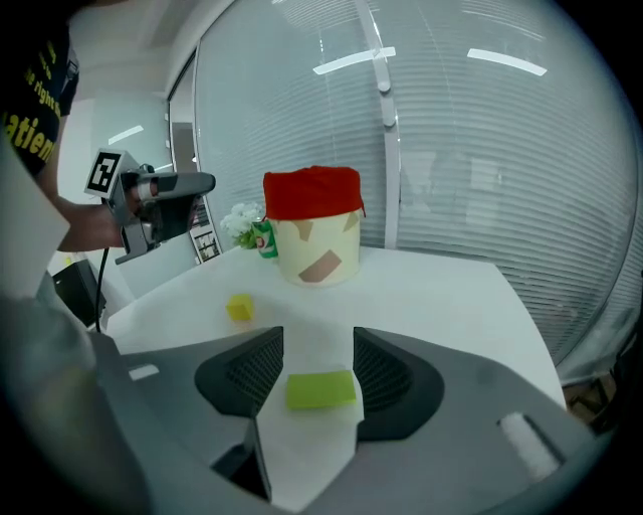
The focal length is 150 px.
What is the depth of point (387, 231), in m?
0.398
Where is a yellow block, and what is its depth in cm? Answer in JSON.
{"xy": [239, 309], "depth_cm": 20.1}
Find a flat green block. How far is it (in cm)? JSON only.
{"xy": [320, 390], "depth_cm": 10.5}
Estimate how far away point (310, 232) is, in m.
0.227
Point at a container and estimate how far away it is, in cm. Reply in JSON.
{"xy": [313, 236], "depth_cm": 23.0}
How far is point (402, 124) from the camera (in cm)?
27.3
